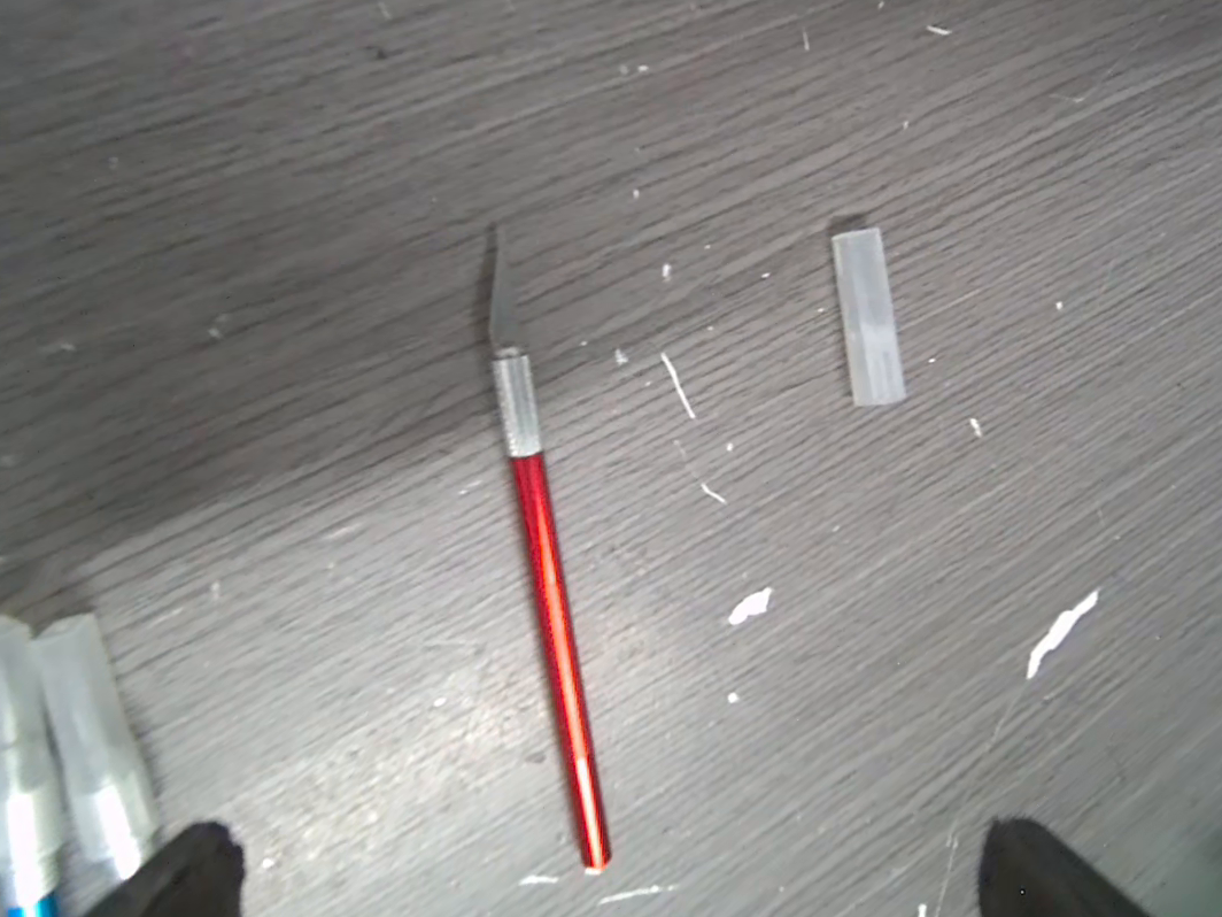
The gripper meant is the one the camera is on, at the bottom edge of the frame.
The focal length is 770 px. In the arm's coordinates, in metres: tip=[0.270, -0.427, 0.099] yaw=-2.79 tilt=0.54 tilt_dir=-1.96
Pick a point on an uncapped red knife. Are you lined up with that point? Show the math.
Uncapped red knife: pixel (555, 656)
Spot straight below the gripper: (457, 655)
Offset right in the image ~ 0.020 m
Offset up in the image ~ -0.002 m
Image right, in the arm's axes = (cos(yaw), sin(yaw)) = (cos(-2.79), sin(-2.79)) = (-0.939, -0.344)
Image up, in the arm's axes = (-sin(yaw), cos(yaw)) = (0.344, -0.939)
Move = offset right * image right + offset up * image up = 0.020 * (-0.939, -0.344) + (-0.002) * (0.344, -0.939) = (-0.019, -0.005) m
New position = tip + move = (0.270, -0.427) + (-0.019, -0.005) = (0.251, -0.432) m
Length of the move = sqrt((-0.019)**2 + (-0.005)**2) = 0.01965 m
Lined up (within 0.02 m)? 0.01965 < 0.02, so yes
